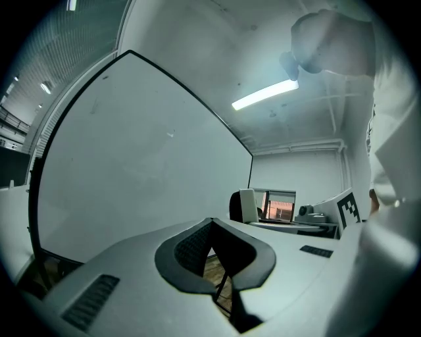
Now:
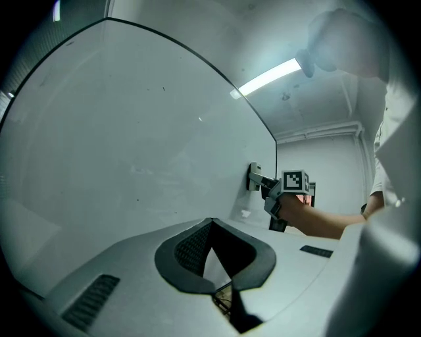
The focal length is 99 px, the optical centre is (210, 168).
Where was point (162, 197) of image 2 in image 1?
[170, 188]
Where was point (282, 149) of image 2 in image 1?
[267, 159]
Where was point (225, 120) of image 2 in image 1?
[207, 147]
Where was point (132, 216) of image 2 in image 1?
[156, 196]
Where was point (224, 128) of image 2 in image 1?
[206, 152]
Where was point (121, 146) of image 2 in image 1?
[153, 163]
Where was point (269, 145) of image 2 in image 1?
[243, 160]
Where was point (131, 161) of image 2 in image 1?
[158, 171]
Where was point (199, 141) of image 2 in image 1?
[190, 161]
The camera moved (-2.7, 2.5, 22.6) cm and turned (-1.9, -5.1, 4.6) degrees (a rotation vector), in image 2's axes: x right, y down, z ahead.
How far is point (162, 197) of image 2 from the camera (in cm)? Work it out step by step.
Same point in image 1: (170, 188)
Lens distortion: small
Without the rotation = (170, 188) rotated by (1.9, 5.1, -4.6) degrees = (182, 187)
Shift in x = 182 - 162 = 20 px
Pixels from centre = 182 - 210 = -28 px
Depth = (focal length * move right - pixels from centre * move ahead) / shift = (99 * (-2.7) - (-28) * 22.6) / 20 = (-267.3 - (-632.8)) / 20 = 365.5 / 20 = 18.3 cm
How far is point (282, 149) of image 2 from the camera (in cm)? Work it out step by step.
Same point in image 1: (267, 159)
Lens distortion: too large to triangulate
Depth: about 238.7 cm
